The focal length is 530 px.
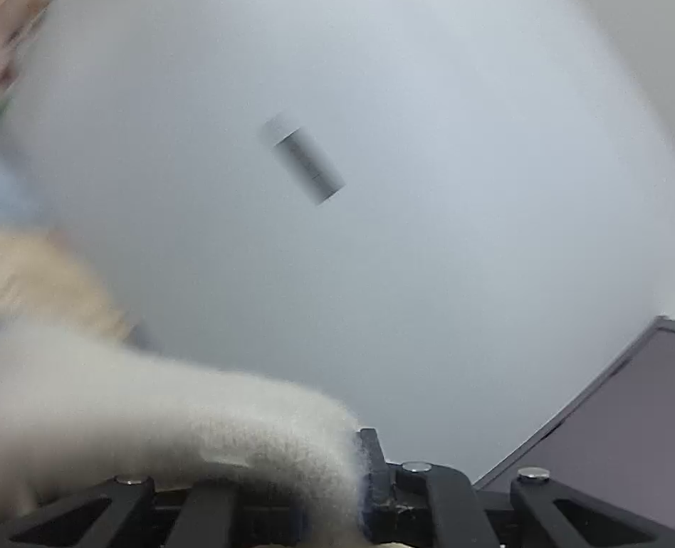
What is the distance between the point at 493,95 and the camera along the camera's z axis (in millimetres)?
1936

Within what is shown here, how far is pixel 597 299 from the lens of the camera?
6.628 feet

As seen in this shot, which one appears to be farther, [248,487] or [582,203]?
[582,203]

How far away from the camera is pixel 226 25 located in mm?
1794

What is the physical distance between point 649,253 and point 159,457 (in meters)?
2.40

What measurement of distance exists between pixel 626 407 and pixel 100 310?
1795mm

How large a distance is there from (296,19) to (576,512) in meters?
2.02

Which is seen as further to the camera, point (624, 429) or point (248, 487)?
point (624, 429)

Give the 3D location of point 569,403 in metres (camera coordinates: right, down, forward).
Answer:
(0.967, 0.522, 2.021)

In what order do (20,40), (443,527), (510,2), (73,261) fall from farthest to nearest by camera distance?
(510,2) > (20,40) > (73,261) > (443,527)

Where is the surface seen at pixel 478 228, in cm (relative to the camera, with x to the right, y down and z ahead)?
(52.4, -17.6, 194.8)

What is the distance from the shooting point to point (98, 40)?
1.73 metres

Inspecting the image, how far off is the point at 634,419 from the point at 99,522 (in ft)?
6.54

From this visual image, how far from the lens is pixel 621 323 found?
2.04 m

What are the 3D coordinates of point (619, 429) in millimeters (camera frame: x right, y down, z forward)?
(1021, 543, 1671)

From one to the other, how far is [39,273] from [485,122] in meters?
1.69

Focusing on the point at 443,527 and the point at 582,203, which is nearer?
the point at 443,527

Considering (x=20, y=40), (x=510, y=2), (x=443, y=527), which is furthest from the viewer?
(x=510, y=2)

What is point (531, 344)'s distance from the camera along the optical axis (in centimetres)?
199.0

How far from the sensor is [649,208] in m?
2.04

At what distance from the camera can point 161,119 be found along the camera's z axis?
177.9cm

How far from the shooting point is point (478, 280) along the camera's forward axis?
1954 mm

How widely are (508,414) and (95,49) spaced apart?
212.9 centimetres
